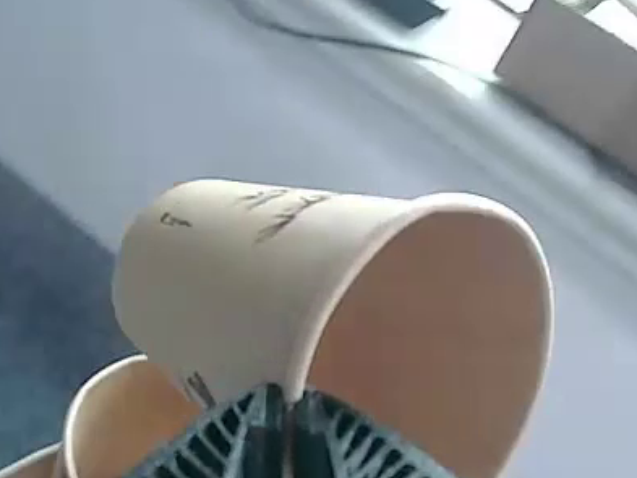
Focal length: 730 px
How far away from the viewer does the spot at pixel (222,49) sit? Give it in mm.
449mm

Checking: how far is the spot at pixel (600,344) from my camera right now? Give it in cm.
39.8cm

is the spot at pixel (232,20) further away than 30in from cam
No

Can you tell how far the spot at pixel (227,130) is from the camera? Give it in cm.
47.0cm

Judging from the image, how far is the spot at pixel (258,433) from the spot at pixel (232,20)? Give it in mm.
364mm

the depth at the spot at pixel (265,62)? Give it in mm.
438mm

